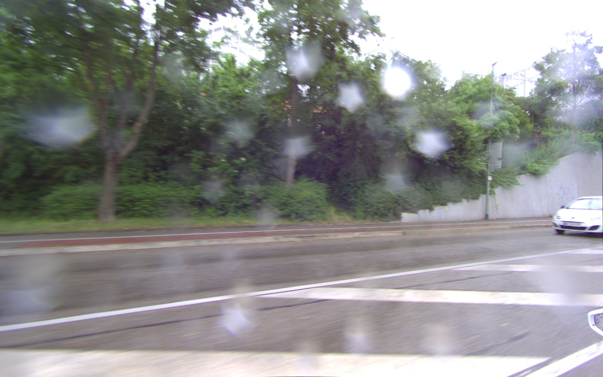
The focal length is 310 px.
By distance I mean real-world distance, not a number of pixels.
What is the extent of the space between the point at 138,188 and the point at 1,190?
5736mm

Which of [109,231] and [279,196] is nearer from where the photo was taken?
[109,231]

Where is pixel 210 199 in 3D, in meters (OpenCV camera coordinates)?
(-4.10, 0.34, 13.57)

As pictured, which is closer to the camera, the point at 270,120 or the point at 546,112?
the point at 270,120

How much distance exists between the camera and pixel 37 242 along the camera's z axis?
7331 millimetres

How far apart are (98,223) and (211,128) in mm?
6210

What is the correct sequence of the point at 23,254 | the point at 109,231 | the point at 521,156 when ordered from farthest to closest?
the point at 521,156
the point at 109,231
the point at 23,254

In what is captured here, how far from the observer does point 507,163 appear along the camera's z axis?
61.5 feet

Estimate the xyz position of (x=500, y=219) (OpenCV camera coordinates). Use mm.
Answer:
(9537, 1350, 15019)

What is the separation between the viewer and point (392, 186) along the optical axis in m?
14.7

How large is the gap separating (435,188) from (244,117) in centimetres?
995

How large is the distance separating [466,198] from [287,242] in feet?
39.5

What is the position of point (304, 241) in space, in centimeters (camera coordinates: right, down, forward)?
(2, 142, 896)

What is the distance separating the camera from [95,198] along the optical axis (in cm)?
1151

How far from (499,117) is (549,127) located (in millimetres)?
12848

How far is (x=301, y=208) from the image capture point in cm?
1279

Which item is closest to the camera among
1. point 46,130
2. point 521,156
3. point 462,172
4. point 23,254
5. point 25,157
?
point 23,254

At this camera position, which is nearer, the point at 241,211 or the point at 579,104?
the point at 241,211

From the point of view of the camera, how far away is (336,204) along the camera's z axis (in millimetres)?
16473

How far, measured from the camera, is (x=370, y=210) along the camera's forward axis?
14481mm

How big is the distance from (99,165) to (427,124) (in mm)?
14865

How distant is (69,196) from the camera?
1128cm

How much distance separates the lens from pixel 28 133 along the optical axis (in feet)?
38.9
